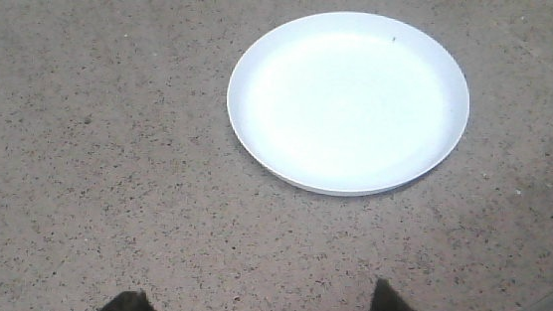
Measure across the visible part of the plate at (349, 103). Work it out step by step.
Actual size ~ 18.2 cm
Edge pixels: (227, 103), (468, 103)
Size in pixels = 468 - 227 = 241 px
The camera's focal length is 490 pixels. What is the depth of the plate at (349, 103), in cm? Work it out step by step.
Distance = focal length * actual size / size in pixels = 490 * 18.2 / 241 = 37.0 cm
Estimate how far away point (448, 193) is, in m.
0.350
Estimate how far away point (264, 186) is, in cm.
36.2
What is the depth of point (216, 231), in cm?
34.6
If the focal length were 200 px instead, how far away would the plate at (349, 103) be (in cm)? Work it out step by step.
Distance = focal length * actual size / size in pixels = 200 * 18.2 / 241 = 15.1 cm
